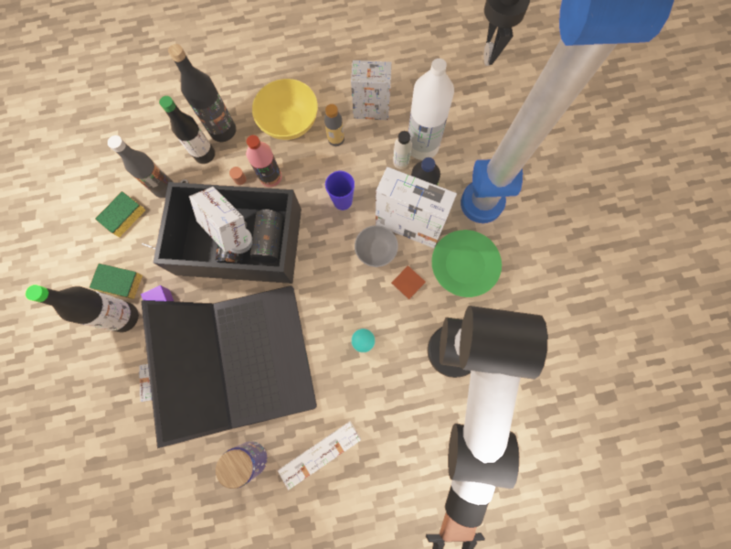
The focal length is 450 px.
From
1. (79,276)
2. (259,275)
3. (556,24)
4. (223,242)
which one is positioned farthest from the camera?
(556,24)

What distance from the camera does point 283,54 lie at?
128.4 centimetres

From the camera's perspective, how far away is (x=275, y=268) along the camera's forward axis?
1.004 m

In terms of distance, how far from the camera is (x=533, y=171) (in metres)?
1.179

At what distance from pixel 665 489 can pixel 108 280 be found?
4.522 ft

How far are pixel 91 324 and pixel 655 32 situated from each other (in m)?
1.098

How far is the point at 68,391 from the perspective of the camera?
1066mm

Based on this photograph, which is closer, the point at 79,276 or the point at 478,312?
the point at 478,312

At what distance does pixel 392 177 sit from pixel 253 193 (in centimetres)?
34.2

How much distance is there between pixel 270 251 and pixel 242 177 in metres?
0.233

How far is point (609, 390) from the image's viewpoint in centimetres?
104.1

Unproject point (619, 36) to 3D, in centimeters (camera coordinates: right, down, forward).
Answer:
(29.2, -27.4, 51.3)

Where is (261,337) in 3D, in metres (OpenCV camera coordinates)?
(-0.250, 0.151, 1.075)

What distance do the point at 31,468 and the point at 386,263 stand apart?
3.110ft

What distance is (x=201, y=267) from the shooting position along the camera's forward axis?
3.355ft

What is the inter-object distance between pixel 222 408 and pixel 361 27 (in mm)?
1107

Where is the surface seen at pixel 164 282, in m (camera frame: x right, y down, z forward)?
(-0.509, 0.020, 1.126)

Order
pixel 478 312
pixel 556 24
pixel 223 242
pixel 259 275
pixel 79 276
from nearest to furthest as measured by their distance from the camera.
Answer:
pixel 478 312 < pixel 223 242 < pixel 259 275 < pixel 79 276 < pixel 556 24

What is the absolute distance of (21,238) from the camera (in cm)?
116.3

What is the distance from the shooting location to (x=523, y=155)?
832 mm

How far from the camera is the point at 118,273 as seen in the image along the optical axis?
1.097 meters

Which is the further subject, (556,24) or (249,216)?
(556,24)
